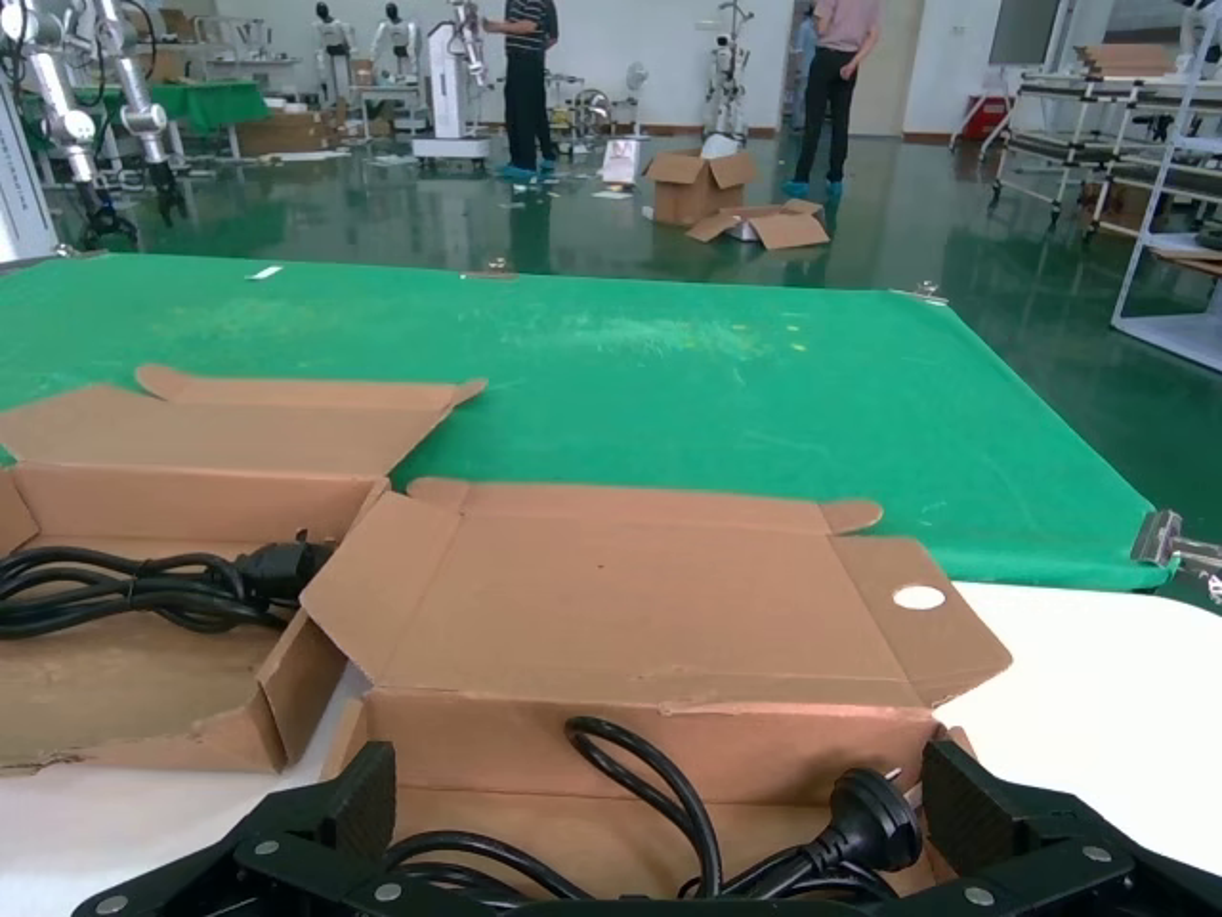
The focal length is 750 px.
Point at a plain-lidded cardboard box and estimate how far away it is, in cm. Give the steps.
Position in the image: (697, 186)
Edges: (655, 187), (743, 187)
Size in the image = 743 - 655 = 88 px
Real size ≈ 44.7 cm
Distance from the camera = focal length · real size / size in the image = 750 · 44.7 / 88 = 381.0 cm
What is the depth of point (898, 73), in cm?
589.8
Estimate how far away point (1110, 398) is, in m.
2.253
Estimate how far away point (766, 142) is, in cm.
617.7
